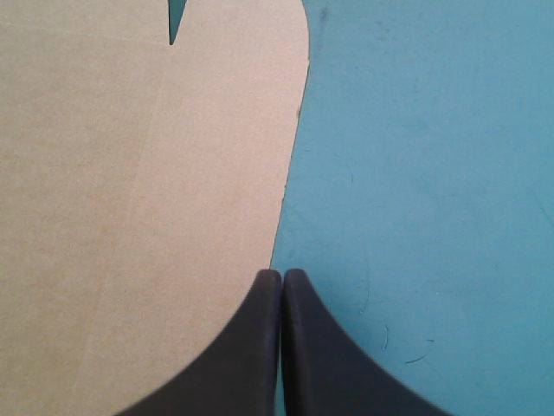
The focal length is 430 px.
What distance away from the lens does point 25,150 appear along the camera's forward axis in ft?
0.986

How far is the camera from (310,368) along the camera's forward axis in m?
0.072

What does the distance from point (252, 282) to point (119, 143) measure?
13.3cm

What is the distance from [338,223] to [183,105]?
5.31 inches

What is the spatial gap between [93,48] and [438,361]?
0.312 meters

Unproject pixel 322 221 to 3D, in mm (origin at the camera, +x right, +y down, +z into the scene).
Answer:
(30, 22, 274)

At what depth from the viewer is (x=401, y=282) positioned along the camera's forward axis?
261 mm

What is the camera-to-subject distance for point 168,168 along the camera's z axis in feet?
0.950

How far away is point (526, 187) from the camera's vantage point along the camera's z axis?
0.269 metres

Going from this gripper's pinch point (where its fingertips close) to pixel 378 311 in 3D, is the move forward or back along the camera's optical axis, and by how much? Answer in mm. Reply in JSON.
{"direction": "forward", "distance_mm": 136}

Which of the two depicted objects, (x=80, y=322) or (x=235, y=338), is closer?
(x=235, y=338)

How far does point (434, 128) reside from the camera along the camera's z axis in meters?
0.282

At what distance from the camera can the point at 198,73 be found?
30.6cm

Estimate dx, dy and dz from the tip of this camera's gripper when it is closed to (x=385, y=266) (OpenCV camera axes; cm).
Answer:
(6.6, 1.6, 14.2)

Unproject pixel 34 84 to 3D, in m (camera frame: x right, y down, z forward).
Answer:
(-0.175, -0.075, 0.313)

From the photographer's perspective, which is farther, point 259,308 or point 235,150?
point 235,150

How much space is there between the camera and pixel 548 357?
0.803ft

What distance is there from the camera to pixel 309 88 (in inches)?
11.67

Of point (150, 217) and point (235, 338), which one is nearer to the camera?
point (235, 338)

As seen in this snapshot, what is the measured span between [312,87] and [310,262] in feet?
0.391

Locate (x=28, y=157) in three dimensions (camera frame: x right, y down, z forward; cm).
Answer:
(-17.1, -2.1, 29.9)

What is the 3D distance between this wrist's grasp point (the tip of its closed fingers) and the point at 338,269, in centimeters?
14.9

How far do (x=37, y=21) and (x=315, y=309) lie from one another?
33.5 centimetres

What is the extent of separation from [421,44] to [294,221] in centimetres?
15.1

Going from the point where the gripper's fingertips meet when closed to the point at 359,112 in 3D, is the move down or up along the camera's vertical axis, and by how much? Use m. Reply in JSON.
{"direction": "up", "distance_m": 0.083}
